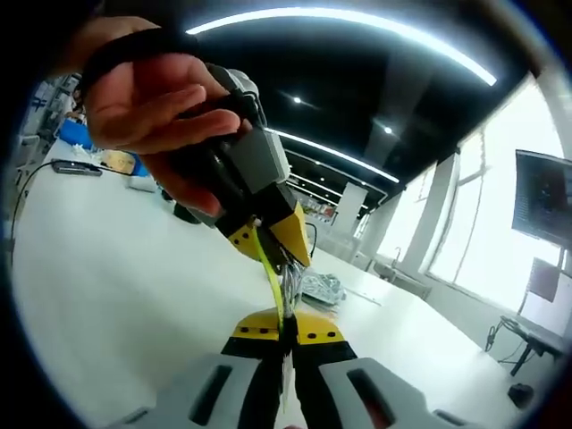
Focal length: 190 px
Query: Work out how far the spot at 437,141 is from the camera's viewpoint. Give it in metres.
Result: Close to 2.178 m.
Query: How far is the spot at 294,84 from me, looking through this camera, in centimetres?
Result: Its depth is about 254.3 cm.
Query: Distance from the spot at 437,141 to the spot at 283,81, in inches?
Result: Straight line: 106.2 in.
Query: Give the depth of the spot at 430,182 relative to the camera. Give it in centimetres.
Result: About 256.0 cm from the camera.
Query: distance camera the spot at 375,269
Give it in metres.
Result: Its depth is about 2.287 m.
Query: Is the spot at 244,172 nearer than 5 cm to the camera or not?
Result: no
